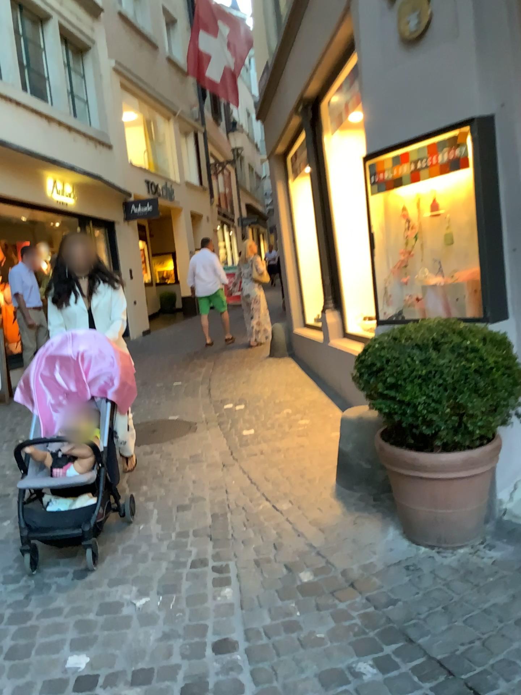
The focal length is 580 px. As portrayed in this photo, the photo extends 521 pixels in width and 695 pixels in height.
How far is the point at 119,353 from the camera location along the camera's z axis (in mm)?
3281

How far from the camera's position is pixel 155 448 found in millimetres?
4531

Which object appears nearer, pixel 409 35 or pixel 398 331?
pixel 398 331

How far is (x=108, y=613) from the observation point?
2340mm

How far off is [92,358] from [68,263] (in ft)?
2.61

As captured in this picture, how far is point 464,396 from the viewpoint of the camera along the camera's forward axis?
232 cm

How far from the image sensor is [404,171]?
10.1 feet

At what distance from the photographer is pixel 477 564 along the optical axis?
2426 millimetres

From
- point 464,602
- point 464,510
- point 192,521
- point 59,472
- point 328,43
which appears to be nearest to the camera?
point 464,602

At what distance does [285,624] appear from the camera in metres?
2.17

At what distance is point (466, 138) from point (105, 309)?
88.6 inches

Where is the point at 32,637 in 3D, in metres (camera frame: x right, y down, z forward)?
(-0.87, 1.14, 2.21)

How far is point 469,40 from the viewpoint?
8.93 ft

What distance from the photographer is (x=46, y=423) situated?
10.0ft

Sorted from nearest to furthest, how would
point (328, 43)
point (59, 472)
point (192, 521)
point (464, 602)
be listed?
1. point (464, 602)
2. point (59, 472)
3. point (192, 521)
4. point (328, 43)

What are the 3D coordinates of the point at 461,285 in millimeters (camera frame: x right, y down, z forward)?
(1048, -284, 2990)

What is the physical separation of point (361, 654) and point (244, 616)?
0.49 meters

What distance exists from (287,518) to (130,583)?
90 centimetres

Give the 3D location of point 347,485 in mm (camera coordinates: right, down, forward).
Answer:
(507, 841, 3320)

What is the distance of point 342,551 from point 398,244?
1.74 m

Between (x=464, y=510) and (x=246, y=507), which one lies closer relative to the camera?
(x=464, y=510)

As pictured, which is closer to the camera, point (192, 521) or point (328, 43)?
point (192, 521)

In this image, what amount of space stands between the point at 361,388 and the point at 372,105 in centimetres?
165
